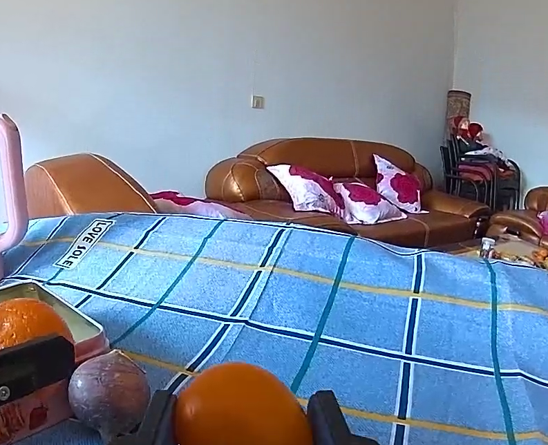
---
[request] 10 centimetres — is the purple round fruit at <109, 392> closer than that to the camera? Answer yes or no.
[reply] no
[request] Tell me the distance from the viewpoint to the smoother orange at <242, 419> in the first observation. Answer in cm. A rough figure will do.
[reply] 10 centimetres
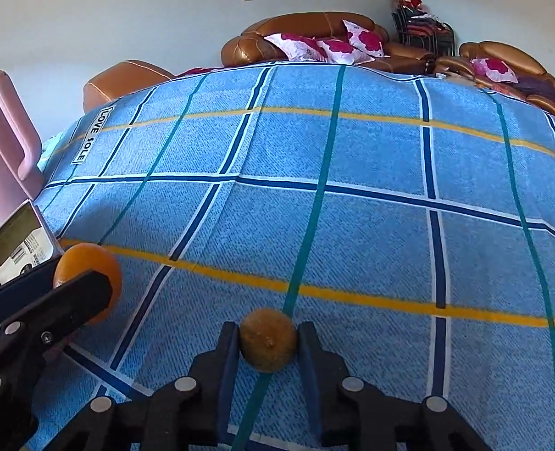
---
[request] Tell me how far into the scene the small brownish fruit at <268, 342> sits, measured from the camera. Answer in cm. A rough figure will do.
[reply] 10 centimetres
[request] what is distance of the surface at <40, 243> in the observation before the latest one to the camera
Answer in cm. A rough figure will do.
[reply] 52 centimetres
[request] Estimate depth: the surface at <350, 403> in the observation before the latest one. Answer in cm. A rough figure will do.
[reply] 26 centimetres
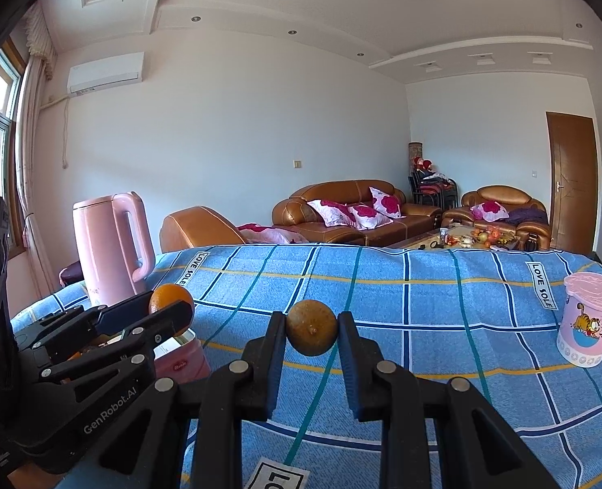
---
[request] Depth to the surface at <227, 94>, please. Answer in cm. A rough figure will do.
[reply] 220 centimetres
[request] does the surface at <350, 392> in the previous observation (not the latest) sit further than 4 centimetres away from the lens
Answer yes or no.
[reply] yes
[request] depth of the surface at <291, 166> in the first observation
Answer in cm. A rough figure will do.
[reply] 255 centimetres
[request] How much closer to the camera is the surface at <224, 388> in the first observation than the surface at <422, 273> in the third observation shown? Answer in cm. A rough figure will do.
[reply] 22 centimetres
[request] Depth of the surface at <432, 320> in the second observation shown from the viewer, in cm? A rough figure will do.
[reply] 12 centimetres
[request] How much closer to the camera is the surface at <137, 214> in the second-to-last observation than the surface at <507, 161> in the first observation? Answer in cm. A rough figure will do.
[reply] 343 centimetres
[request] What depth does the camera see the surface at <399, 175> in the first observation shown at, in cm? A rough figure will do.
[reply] 315 centimetres
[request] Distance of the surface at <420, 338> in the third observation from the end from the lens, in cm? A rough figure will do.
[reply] 34 centimetres
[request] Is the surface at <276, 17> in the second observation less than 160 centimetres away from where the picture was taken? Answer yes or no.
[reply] no
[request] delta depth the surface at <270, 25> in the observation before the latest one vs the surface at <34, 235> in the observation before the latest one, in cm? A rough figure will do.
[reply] 181 centimetres
